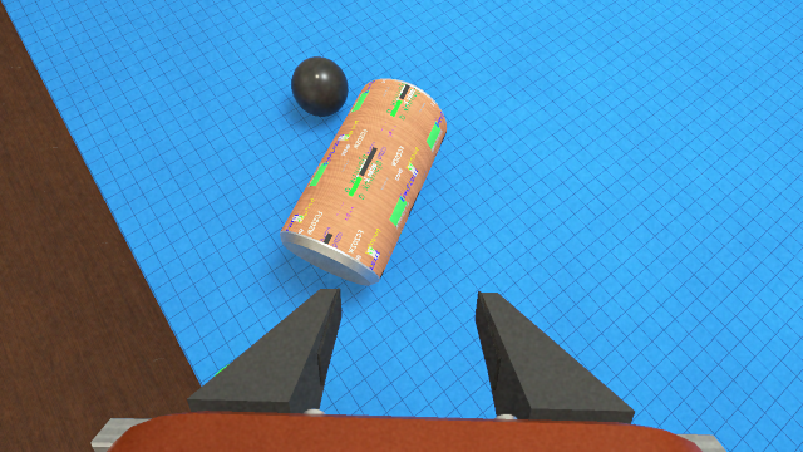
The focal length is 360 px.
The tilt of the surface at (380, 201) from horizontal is 34 degrees.
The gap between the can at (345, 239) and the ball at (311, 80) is 18 mm.
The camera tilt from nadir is 20 degrees.
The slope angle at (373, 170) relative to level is 13 degrees.
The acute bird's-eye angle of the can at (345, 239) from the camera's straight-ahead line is 20 degrees.
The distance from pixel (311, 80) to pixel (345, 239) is 131 mm.
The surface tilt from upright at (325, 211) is 80 degrees.
